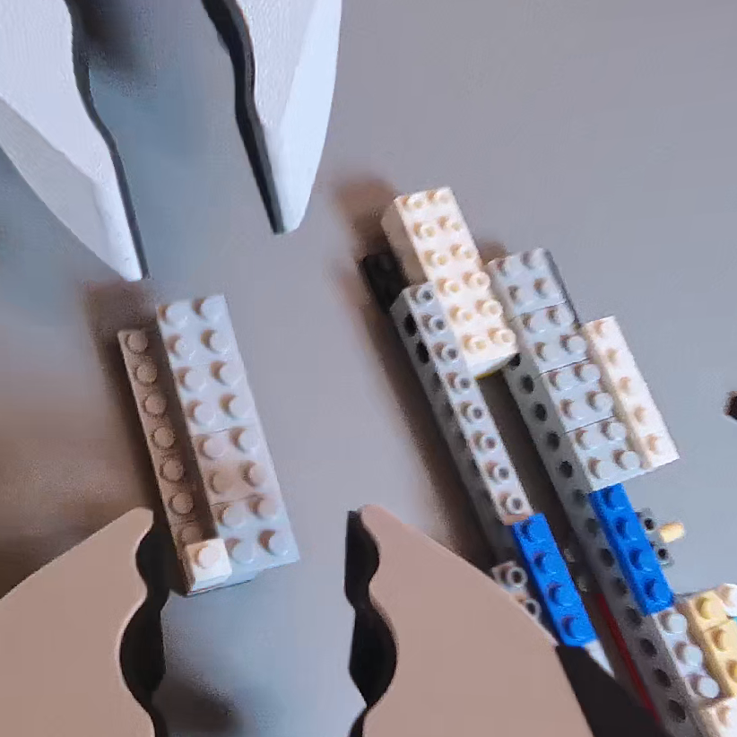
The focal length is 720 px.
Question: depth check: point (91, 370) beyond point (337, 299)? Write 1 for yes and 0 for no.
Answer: 0

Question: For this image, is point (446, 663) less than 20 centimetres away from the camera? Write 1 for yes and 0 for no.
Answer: 1

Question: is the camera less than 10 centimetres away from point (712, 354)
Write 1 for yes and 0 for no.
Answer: 0

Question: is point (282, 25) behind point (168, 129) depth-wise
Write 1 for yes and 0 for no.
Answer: 0

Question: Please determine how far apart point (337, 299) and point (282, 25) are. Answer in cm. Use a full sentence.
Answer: Point (282, 25) lies at a distance from point (337, 299) of about 7.1 centimetres.

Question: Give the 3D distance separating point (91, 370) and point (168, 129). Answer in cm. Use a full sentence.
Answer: Point (91, 370) and point (168, 129) sit about 7.2 centimetres from each other.

